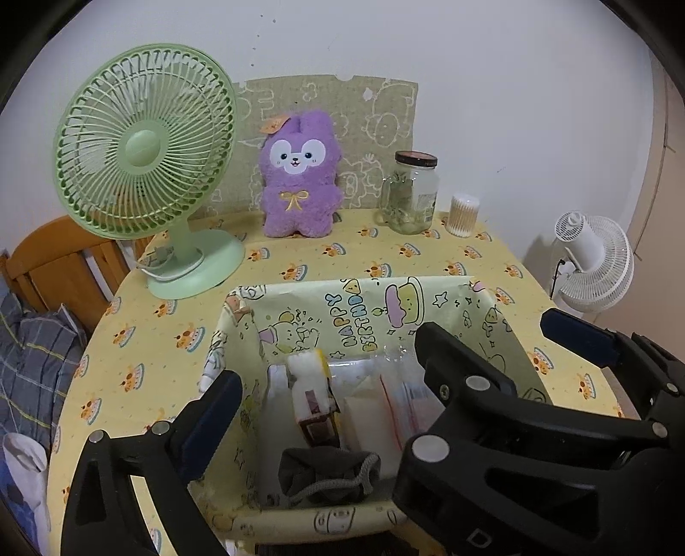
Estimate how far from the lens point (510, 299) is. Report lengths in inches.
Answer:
12.9 in
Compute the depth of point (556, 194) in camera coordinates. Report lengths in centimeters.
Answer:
53.7 cm
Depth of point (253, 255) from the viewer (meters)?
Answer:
0.396 m
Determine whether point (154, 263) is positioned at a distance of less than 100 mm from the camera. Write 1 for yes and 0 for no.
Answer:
0
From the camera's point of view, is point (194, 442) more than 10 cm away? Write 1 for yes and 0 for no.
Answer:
0
